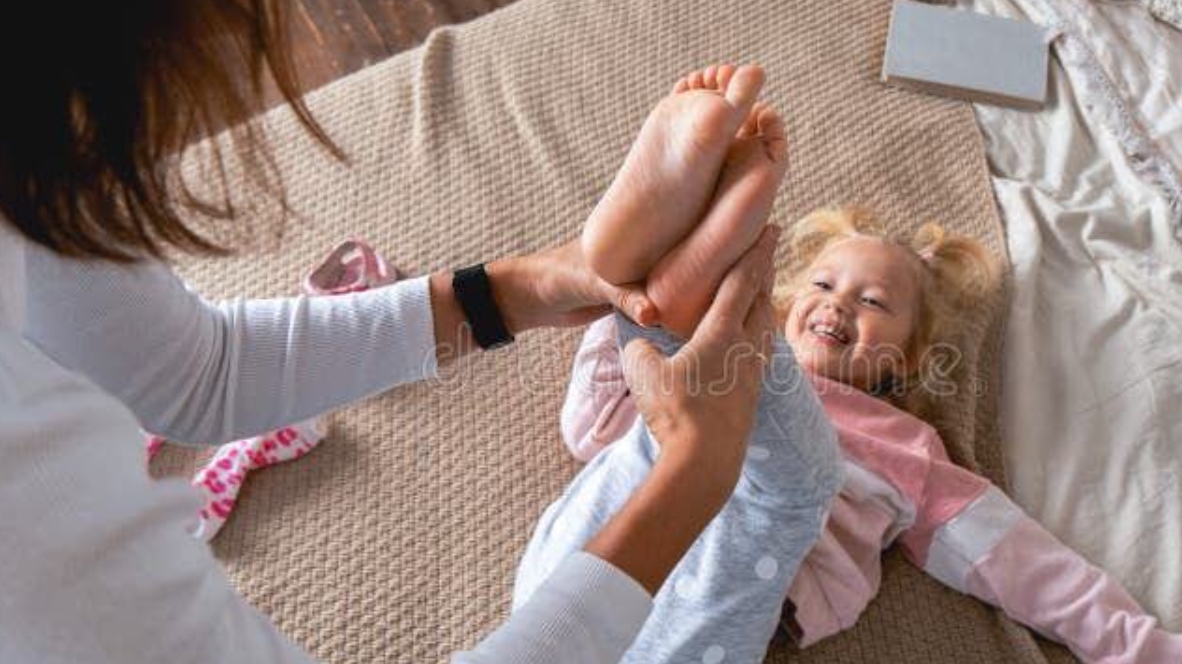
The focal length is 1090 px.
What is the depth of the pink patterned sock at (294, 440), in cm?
109.1
